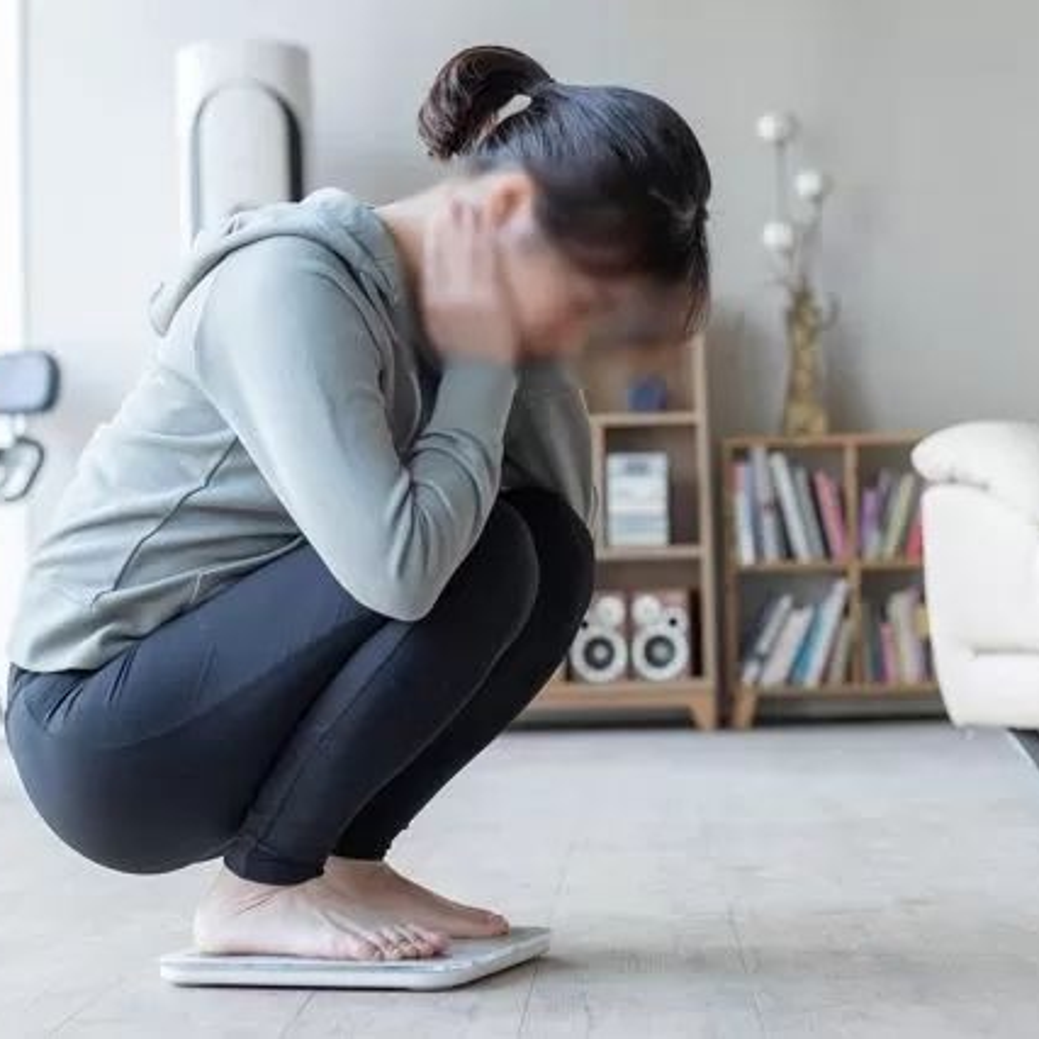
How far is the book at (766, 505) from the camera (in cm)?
525.8
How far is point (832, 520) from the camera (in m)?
5.258
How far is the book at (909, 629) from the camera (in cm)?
523.0
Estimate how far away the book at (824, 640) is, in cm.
523.0
